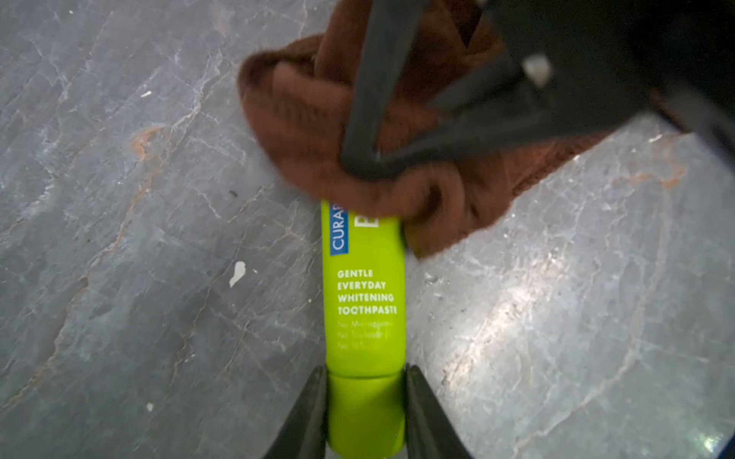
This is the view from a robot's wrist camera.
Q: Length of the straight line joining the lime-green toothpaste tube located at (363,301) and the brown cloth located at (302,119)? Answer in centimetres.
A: Between the lime-green toothpaste tube located at (363,301) and the brown cloth located at (302,119), the distance is 6.4 cm.
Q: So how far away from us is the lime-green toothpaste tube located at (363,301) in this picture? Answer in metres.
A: Looking through the camera, the lime-green toothpaste tube located at (363,301) is about 0.089 m away.
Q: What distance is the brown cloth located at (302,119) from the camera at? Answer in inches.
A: From the viewpoint of this photo, the brown cloth located at (302,119) is 3.6 in away.
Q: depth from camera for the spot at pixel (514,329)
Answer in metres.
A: The spot at pixel (514,329) lies at roughly 0.112 m from the camera.
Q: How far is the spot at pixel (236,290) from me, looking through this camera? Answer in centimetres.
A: The distance from the camera to the spot at pixel (236,290) is 12.0 cm.
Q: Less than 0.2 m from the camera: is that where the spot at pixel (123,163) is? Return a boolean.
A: True
